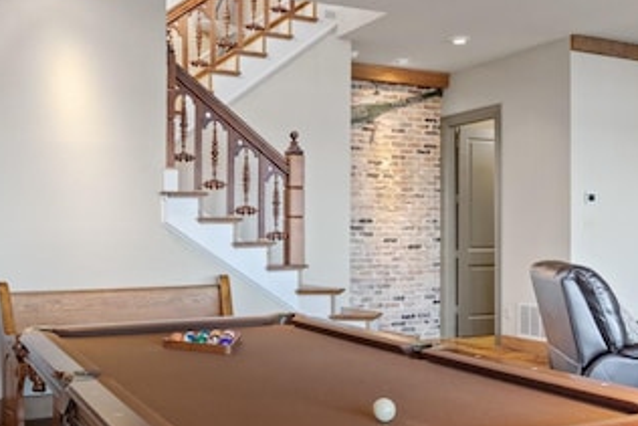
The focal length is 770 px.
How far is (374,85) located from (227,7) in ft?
6.75

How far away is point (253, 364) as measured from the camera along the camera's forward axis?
2.45 meters

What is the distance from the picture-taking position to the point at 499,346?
7.49m

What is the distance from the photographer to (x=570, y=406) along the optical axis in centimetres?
183

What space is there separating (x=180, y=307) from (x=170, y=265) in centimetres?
32

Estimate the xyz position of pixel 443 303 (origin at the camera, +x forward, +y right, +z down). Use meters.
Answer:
(8.31, 1.35, 0.99)

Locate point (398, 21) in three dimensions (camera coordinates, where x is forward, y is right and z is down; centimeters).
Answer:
(636, 66, -159)

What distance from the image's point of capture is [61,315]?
15.0 ft

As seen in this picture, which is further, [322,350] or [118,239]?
[118,239]

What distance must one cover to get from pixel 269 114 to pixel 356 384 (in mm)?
4522

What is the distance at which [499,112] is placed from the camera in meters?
7.70

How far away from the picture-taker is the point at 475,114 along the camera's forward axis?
26.3ft

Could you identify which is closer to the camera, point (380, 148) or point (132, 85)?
point (132, 85)

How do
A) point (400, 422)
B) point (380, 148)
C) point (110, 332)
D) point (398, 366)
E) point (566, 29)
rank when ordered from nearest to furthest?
point (400, 422)
point (398, 366)
point (110, 332)
point (566, 29)
point (380, 148)

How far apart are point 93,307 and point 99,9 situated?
1.90 meters

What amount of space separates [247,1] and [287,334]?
4.44m

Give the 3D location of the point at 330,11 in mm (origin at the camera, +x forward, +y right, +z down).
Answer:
(6534, 94, -1721)

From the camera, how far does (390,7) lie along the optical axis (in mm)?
5980

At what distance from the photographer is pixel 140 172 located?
500cm

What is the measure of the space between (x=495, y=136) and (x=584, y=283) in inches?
154

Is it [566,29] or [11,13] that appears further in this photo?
[566,29]

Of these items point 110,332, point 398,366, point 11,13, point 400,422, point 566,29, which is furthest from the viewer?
point 566,29

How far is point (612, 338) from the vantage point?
408 centimetres
